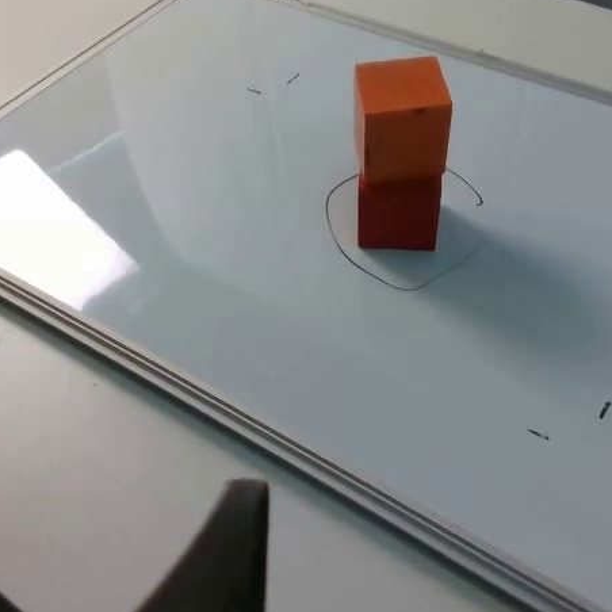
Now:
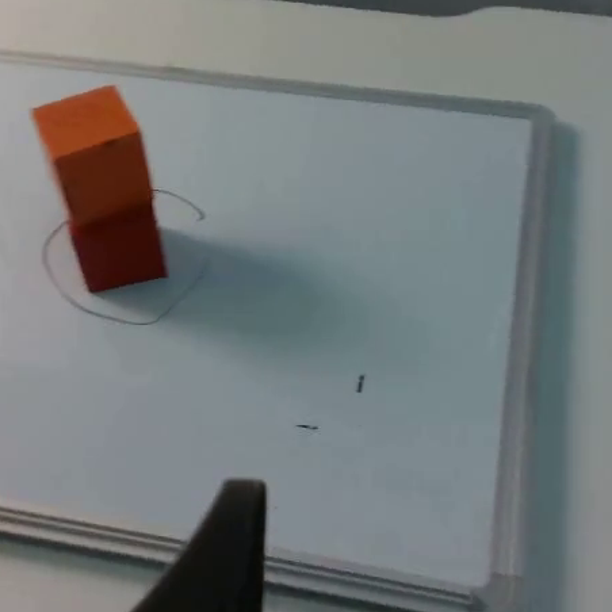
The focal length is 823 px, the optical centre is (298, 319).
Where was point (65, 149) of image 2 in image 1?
[378, 108]
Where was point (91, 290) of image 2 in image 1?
[361, 245]
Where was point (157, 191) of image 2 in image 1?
[446, 168]
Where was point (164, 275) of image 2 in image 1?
[432, 249]
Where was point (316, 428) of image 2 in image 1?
[546, 438]
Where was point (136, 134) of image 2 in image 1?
[448, 107]
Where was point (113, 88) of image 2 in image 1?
[434, 60]
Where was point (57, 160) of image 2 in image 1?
[367, 116]
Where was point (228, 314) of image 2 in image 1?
[483, 302]
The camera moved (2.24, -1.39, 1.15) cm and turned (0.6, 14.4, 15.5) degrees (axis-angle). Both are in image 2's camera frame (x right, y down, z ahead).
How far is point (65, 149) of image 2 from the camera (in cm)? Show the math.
Same point in image 1: (378, 108)
Lens distortion: small
Corrected for the turn = (378, 108) rotated by (-0.6, -14.4, -15.5) degrees = (113, 128)
Shift in x = 113 − 65 = 48 px
Pixels from centre = 113 − 298 = -185 px
Depth = (focal length × move right − pixels from centre × move ahead) ÷ shift = (823 × 2.24 − (-185) × 1.15) ÷ 48 = (1843.52 − (-212.75)) ÷ 48 = 2056.27 ÷ 48 = 42.8 cm
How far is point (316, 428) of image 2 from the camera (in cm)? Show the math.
Same point in image 1: (546, 438)
Lens distortion: small
Corrected for the turn = (546, 438) rotated by (-0.6, -14.4, -15.5) degrees = (357, 401)
Shift in x = 357 − 316 = 41 px
Pixels from centre = 357 − 298 = 59 px
Depth = (focal length × move right − pixels from centre × move ahead) ÷ shift = (823 × 2.24 − 59 × 1.15) ÷ 41 = (1843.52 − 67.85) ÷ 41 = 1775.67 ÷ 41 = 43.3 cm
